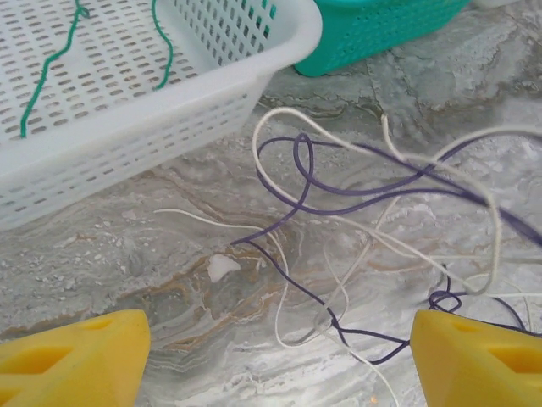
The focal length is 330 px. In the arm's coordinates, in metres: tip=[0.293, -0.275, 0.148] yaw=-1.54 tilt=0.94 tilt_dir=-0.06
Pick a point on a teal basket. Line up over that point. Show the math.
Teal basket: at (362, 29)
Spot straight below the gripper: (253, 356)
Gap right in the image ≈ 0.073 m
Gap up in the image ≈ 0.230 m
Image right, in the arm's axes = (cos(yaw), sin(yaw)) = (cos(-1.54), sin(-1.54)) = (0.031, -1.000)
Image up, in the arm's axes = (-sin(yaw), cos(yaw)) = (1.000, 0.031)
Move = gap right × image right + gap up × image up = 0.073 × (0.031, -1.000) + 0.230 × (1.000, 0.031) = (0.232, -0.066) m
Target = tip + move = (0.293, -0.275) + (0.232, -0.066) = (0.525, -0.341) m
Length of the move = √(0.232² + (-0.066)²) = 0.241 m
Lined up before moving (within 0.02 m)? 0.241 ≥ 0.02, so no
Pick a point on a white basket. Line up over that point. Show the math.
White basket: at (100, 127)
Spot straight below the gripper: (253, 356)
Gap right in the image ≈ -0.075 m
Gap up in the image ≈ 0.081 m
Image right, in the arm's axes = (cos(yaw), sin(yaw)) = (cos(-1.54), sin(-1.54)) = (0.031, -1.000)
Image up, in the arm's axes = (-sin(yaw), cos(yaw)) = (1.000, 0.031)
Move = gap right × image right + gap up × image up = -0.075 × (0.031, -1.000) + 0.081 × (1.000, 0.031) = (0.079, 0.078) m
Target = tip + move = (0.293, -0.275) + (0.079, 0.078) = (0.372, -0.197) m
Length of the move = √(0.079² + 0.078²) = 0.111 m
Lined up before moving (within 0.02 m)? 0.111 ≥ 0.02, so no
